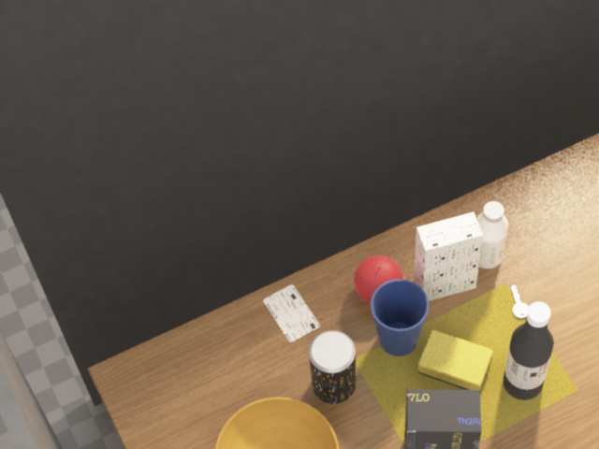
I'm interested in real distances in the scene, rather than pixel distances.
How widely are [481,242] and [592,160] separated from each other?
13.40 inches

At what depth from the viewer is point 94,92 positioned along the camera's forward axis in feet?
6.736

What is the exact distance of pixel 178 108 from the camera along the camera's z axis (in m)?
2.180

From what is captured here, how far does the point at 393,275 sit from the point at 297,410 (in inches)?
9.96

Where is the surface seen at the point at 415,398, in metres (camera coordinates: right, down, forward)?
(0.155, 0.234, 1.871)

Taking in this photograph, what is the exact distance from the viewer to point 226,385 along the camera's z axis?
2.090 meters

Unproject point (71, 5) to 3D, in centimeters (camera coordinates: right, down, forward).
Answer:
(-30.8, -29.7, 188.2)

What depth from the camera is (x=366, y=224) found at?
2.785 m

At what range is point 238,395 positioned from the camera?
2.081m

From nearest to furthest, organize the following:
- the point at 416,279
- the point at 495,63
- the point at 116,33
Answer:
the point at 116,33
the point at 416,279
the point at 495,63

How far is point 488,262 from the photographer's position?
2152mm

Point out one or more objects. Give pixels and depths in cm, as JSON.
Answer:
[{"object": "card", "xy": [291, 313], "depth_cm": 214.5}]

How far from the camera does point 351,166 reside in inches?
101.33

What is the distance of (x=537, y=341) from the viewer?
1.913 m

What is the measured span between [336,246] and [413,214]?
0.580ft

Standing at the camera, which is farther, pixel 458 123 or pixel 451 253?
pixel 458 123

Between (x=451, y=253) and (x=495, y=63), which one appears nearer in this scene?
(x=451, y=253)

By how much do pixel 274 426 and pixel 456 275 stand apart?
13.95 inches
